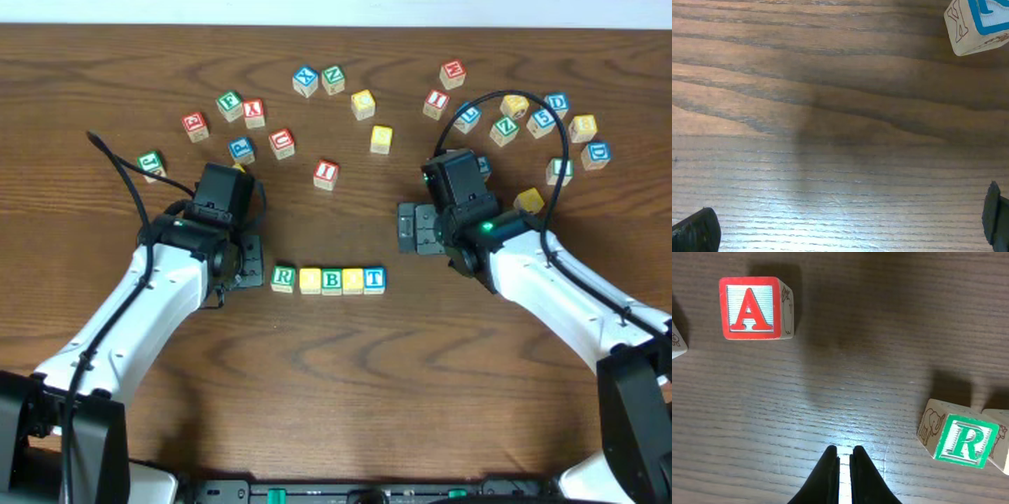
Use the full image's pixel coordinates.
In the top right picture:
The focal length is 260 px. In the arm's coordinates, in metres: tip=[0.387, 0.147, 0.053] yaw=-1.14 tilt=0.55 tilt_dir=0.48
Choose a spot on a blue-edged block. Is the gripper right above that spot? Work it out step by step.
Blue-edged block: at (991, 15)
Going straight down, the gripper lands at: (848, 202)
Error right in the picture ≈ 0.072 m
Error up in the picture ≈ 0.097 m
Picture right, in the arm's axes = (cos(yaw), sin(yaw)) = (cos(-1.14), sin(-1.14)) = (0.418, -0.909)
Picture up, in the arm's axes = (-sin(yaw), cos(yaw)) = (0.909, 0.418)
Move = error right * picture right + error up * picture up = 0.072 * (0.418, -0.909) + 0.097 * (0.909, 0.418) = (0.118, -0.025) m
Goal = tip + move = (0.387, 0.147) + (0.118, -0.025) = (0.505, 0.122) m
Length of the move = sqrt(0.118^2 + (-0.025)^2) = 0.121 m
Lined up (within 0.02 m)? 0.121 >= 0.02, so no
